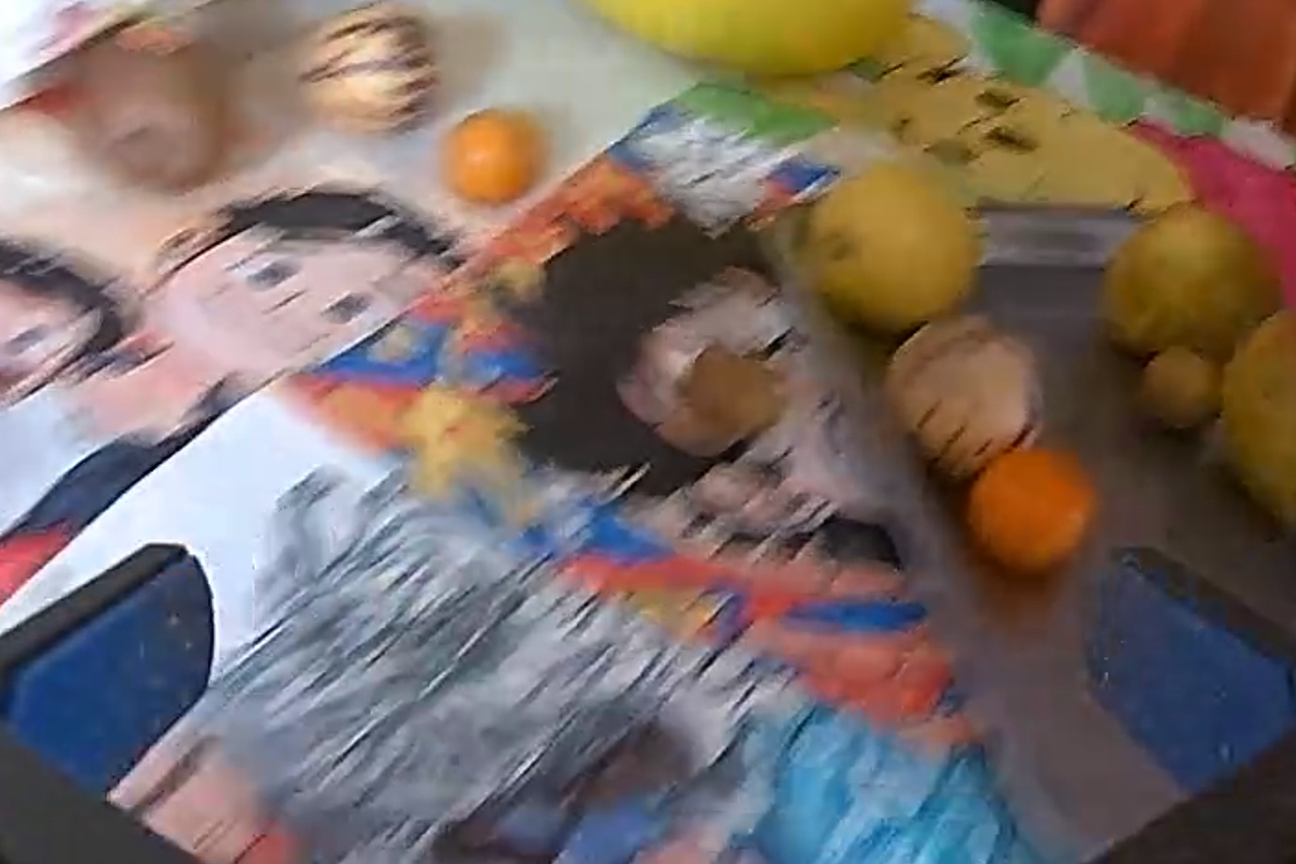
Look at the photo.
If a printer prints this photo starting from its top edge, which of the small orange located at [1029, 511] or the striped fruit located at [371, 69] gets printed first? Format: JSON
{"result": "the striped fruit"}

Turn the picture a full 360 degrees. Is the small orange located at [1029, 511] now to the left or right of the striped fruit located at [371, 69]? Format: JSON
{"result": "right"}

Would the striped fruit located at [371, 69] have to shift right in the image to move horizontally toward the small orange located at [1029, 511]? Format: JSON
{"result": "yes"}

